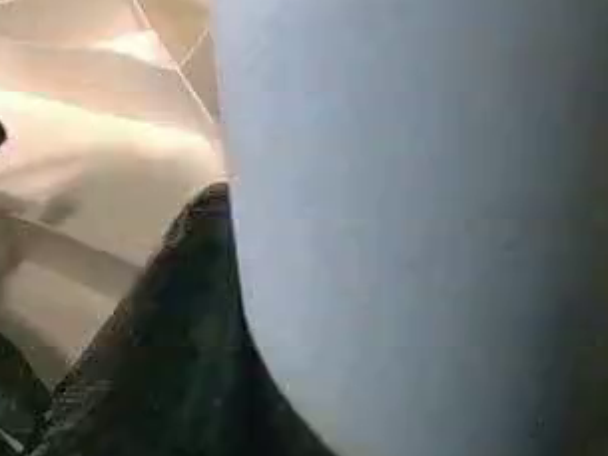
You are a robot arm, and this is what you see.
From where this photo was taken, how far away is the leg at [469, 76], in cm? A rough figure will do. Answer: Looks like 5 cm.
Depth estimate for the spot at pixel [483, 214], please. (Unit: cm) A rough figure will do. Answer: Depth: 5 cm.
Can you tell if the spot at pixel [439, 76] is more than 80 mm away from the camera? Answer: No
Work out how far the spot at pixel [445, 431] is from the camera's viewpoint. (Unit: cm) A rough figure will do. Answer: Roughly 6 cm from the viewpoint.
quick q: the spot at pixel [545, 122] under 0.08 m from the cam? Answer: Yes
